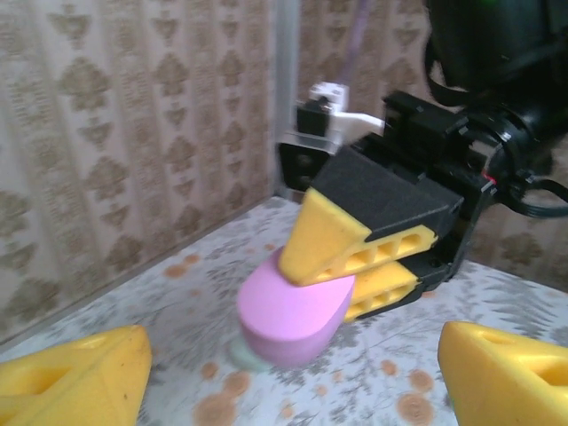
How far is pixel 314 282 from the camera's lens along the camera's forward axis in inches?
5.55

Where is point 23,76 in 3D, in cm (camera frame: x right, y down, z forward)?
(-31.0, -16.1, 40.2)

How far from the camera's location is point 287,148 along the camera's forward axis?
223mm

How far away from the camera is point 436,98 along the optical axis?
225 millimetres

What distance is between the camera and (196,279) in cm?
56.8

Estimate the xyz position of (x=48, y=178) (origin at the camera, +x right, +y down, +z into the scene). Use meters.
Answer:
(-0.318, -0.046, 0.456)

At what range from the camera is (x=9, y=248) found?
441 millimetres

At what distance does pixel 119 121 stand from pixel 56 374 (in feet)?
1.702

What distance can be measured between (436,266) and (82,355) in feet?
0.538

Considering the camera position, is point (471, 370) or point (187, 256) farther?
point (187, 256)

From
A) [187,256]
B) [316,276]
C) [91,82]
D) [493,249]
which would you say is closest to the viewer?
[316,276]

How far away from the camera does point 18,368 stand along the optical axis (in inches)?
2.61

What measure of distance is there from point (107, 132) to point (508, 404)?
1.826 feet

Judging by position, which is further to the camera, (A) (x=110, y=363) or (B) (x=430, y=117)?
(B) (x=430, y=117)

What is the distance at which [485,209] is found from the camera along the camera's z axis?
161 millimetres

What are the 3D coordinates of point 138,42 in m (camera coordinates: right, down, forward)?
(-0.218, -0.251, 0.501)

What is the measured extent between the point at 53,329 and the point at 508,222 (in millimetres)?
756

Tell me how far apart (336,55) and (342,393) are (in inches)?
24.07

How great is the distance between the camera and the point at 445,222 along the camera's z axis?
14.4 centimetres

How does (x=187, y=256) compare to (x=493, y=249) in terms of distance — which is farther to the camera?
(x=493, y=249)

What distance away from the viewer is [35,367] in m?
0.067

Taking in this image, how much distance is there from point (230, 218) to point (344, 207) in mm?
654

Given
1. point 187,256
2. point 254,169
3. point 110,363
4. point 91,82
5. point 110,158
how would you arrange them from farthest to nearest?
point 254,169 > point 187,256 > point 110,158 > point 91,82 > point 110,363
